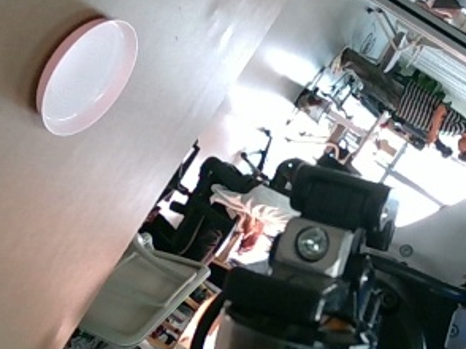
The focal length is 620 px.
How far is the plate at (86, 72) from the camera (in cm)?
85.8
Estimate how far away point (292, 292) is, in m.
0.14
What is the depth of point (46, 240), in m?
1.08
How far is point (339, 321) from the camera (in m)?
0.15
